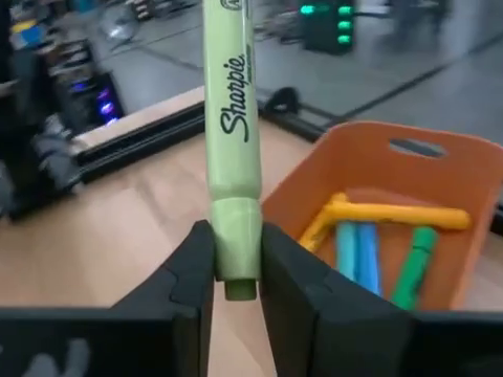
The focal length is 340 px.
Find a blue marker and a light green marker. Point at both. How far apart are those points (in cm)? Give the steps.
Blue marker: at (367, 229), depth ≈ 31.2 cm
Light green marker: at (232, 130), depth ≈ 10.4 cm
Difference across the image ≈ 15.1 cm
Depth difference = 31.2 − 10.4 = 20.8 cm
Distance = √(difference across the image² + depth difference²) = √(15.1² + 20.8²) = 25.7 cm
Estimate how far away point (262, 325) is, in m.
0.281
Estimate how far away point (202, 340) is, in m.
0.070
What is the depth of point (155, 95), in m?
2.808
